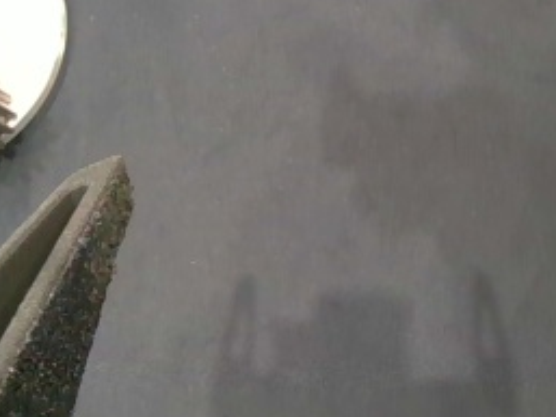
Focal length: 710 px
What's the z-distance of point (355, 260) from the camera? 31.7 cm
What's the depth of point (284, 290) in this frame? 31.9 cm
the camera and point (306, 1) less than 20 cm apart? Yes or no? no
